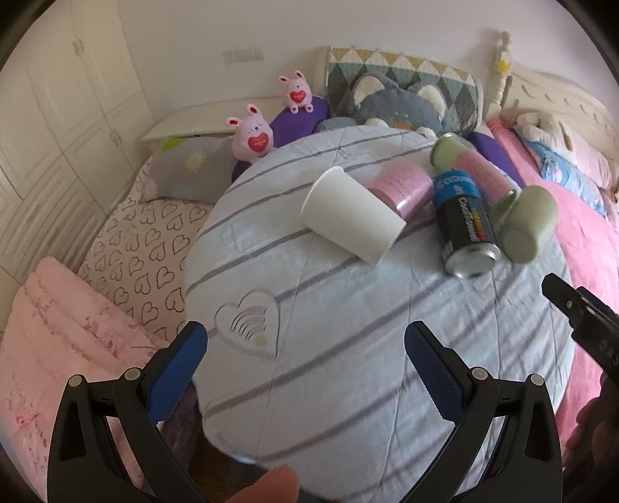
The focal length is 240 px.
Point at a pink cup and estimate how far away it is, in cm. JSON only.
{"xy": [402, 185], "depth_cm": 22.4}
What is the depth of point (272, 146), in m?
0.588
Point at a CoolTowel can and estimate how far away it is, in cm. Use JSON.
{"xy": [471, 252], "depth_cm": 17.8}
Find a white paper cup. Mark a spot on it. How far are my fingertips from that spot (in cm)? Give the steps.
Where the fingertips would meet: pixel (303, 316), depth ≈ 13.1 cm
White paper cup: pixel (340, 210), depth ≈ 20.6 cm
Forward = object depth - fingertip depth = 20.6 - 13.1 = 7.5 cm
Right of the fingertips ≈ 3.3 cm
Down from the fingertips ≈ -7.4 cm
Straight-line distance = √(forward² + right² + down²) = √(7.5² + 3.3² + (-7.4)²) = 11.0 cm
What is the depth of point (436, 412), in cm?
14.7
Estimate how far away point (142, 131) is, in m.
1.355
